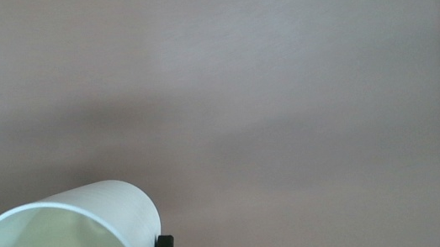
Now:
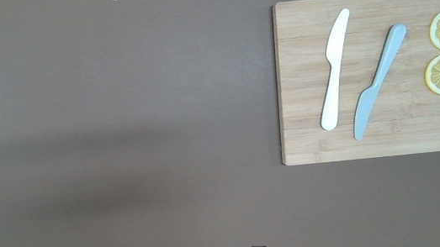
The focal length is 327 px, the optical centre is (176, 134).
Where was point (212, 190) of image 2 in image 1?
[362, 203]
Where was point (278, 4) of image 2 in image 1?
out of view
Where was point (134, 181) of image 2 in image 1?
[247, 200]
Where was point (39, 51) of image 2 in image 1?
[88, 14]
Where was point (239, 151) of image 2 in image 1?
[403, 143]
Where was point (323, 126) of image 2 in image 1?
out of view
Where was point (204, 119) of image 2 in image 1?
[349, 99]
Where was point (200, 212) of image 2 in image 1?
[345, 236]
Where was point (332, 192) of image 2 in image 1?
out of view
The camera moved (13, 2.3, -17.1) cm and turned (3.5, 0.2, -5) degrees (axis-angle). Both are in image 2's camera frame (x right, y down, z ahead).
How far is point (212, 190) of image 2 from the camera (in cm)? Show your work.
Match in image 1: (362, 203)
Lens distortion: small
With the camera's turn undone = (362, 203) rotated by (-3.5, -0.2, 5) degrees = (356, 240)
Parallax in x = 356 − 212 = 144 px
Pixels from centre = 356 − 176 = 180 px
Depth = (focal length × move right − pixels from centre × move ahead) / parallax = (327 × 13 − 180 × (-17.1)) / 144 = (4251 − (-3078)) / 144 = 7329 / 144 = 50.9 cm
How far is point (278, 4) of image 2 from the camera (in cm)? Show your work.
Match in image 1: out of view, so can't triangulate
Estimated depth ≈ 45.9 cm
